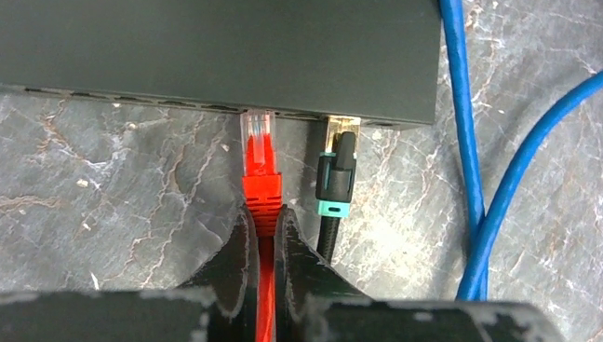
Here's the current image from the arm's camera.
1. Along the viewing direction, how far away is the spot at pixel (483,320)?
Depth: 3.4 cm.
2. Estimate the camera's range to the red plug at (260,157).
The depth is 13.6 cm.
3. In terms of depth, which comes first from the camera: the spot at pixel (534,218) or the black switch at (180,27)?
the black switch at (180,27)
4. Quick one: depth of the teal boot at (336,181)?
It's about 14.1 cm away.
5. Estimate the camera's range to the spot at pixel (462,67).
Looks like 14.2 cm.
6. Are the camera and the spot at pixel (244,80) separated by more than 18 cm? Reply YES or NO.
NO
7. More than 20 cm between the camera and the spot at pixel (132,194)? Reply YES or NO.
NO
8. How much distance separates the camera from the spot at pixel (129,225)?
Approximately 14.5 cm.
